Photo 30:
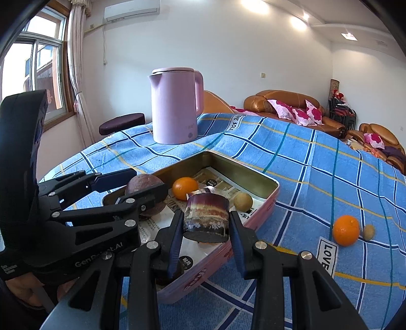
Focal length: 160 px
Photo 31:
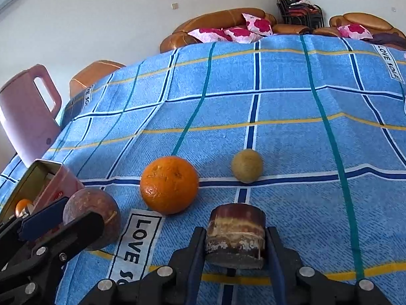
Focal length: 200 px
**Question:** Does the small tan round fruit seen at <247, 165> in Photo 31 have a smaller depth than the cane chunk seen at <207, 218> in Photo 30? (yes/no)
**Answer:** No

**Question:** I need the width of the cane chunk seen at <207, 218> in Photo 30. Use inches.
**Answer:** 1.2 in

